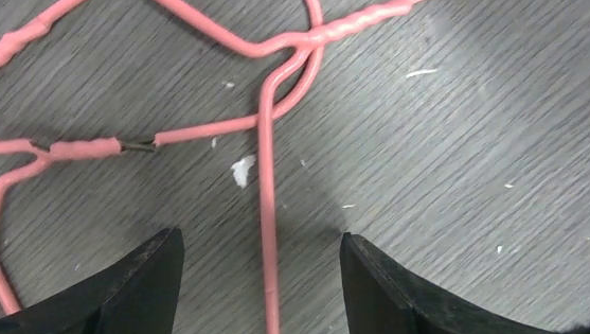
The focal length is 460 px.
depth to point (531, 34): 15.5 centimeters
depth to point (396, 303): 8.6 centimeters
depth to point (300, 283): 16.0 centimeters
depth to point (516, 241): 17.0 centimeters
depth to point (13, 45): 12.4 centimeters
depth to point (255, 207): 15.2 centimeters
